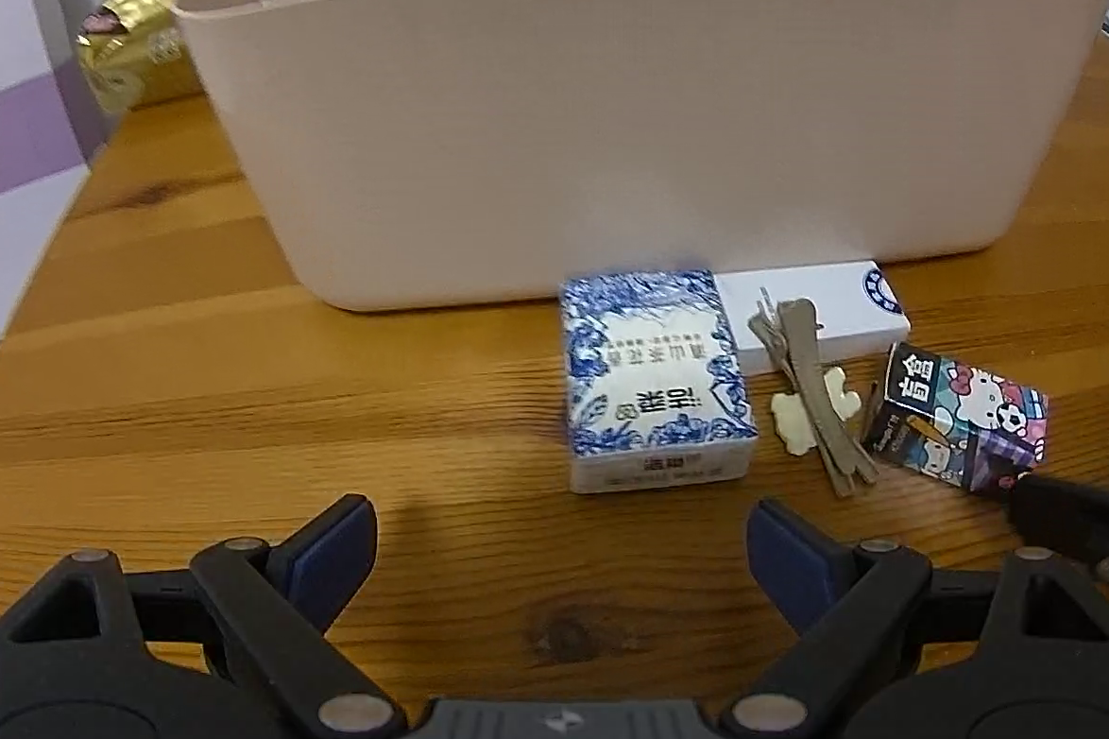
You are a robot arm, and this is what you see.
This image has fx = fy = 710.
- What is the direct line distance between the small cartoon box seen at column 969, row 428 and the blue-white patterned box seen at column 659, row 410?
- Approximately 8.5 centimeters.
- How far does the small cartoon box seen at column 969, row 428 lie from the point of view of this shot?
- I'd say 16.6 centimeters.
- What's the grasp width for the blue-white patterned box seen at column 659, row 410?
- The blue-white patterned box seen at column 659, row 410: about 4.6 centimeters.
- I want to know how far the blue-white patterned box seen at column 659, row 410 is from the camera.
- I'd estimate 17.9 centimeters.
